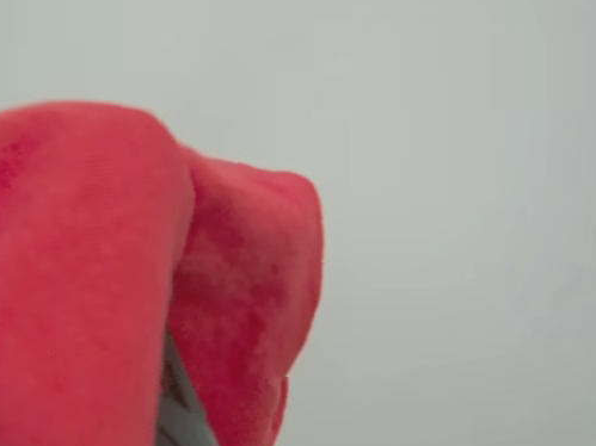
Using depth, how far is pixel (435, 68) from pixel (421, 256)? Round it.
Around 16 centimeters.
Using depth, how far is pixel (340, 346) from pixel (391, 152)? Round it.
Around 20 centimeters.
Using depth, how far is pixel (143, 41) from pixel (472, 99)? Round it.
Around 33 centimeters.
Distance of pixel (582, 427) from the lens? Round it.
Around 55 centimeters.
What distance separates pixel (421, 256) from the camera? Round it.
Around 57 centimeters.
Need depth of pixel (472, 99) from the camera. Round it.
Around 53 centimeters.
